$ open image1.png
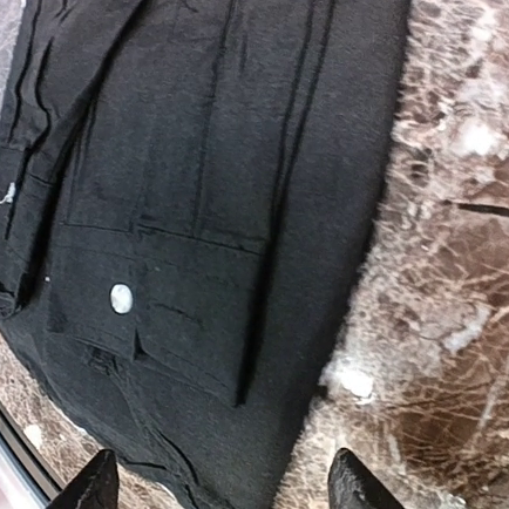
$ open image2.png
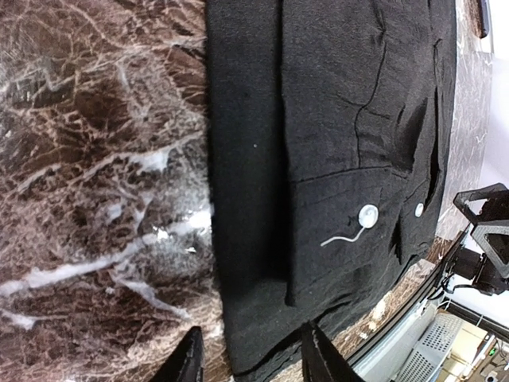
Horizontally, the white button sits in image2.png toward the right.
